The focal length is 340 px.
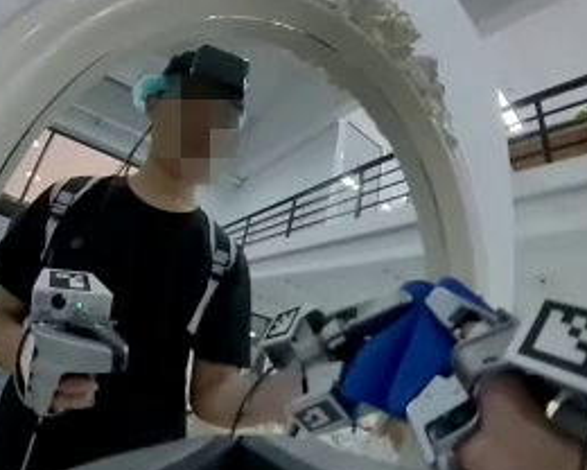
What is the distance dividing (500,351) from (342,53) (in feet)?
1.014

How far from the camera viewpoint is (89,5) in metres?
0.157

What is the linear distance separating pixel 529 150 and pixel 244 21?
3.229 metres

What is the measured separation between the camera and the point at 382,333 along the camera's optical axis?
0.361 metres

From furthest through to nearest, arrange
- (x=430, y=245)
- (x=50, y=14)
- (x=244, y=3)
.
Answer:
1. (x=430, y=245)
2. (x=244, y=3)
3. (x=50, y=14)

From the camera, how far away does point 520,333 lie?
0.213 meters

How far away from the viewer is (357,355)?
363 millimetres

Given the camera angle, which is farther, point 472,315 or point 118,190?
point 118,190

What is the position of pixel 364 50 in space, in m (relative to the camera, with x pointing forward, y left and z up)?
(0.341, -0.078, 0.191)

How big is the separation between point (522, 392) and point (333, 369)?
0.205 meters

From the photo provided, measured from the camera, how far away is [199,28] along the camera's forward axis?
25.1cm

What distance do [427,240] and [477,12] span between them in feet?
12.703

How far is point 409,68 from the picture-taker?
35.7 cm

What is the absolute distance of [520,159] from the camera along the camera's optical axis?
275.2cm

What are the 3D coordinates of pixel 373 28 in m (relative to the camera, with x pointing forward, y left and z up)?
(0.327, -0.086, 0.209)

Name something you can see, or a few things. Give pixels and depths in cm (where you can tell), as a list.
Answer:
- cloth (414,355): 30.1 cm
- mirror (177,96)

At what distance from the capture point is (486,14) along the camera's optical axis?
305.1 centimetres

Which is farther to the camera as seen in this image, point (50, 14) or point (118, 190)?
point (118, 190)
